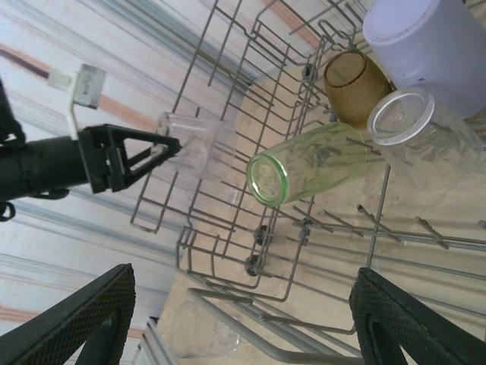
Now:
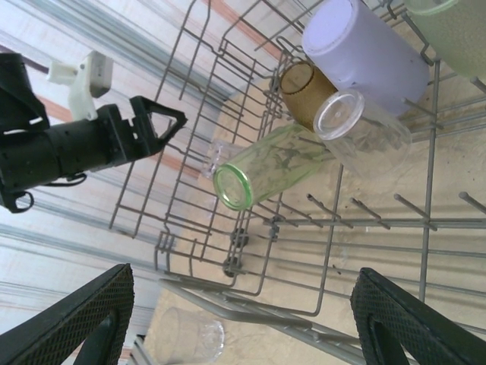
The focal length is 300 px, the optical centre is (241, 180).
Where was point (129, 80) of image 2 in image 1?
[152, 60]
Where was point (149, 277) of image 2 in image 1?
[166, 262]
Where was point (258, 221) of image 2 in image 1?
[287, 221]
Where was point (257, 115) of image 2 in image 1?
[287, 105]
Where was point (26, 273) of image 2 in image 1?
[46, 251]
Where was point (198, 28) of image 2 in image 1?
[230, 8]
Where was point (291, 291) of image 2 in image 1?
[318, 300]
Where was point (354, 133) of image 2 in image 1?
[418, 140]
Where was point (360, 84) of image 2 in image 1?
[428, 81]
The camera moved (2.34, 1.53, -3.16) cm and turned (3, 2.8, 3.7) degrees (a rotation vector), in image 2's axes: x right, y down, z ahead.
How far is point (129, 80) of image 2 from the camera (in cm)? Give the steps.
Match in image 1: (152, 60)
Lens distortion: small
Without the rotation = (152, 60) rotated by (-3, -2.8, -3.7) degrees = (131, 82)
Disparity in x = 131 - 129 = 2 px, too small to triangulate
Estimated depth ≈ 83.1 cm
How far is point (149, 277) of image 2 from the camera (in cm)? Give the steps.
Match in image 1: (166, 262)
Lens distortion: small
Without the rotation = (166, 262) rotated by (-3, -2.8, -3.7) degrees = (155, 286)
Disparity in y = 286 - 277 = 9 px, too small to triangulate
Estimated depth ≈ 83.3 cm
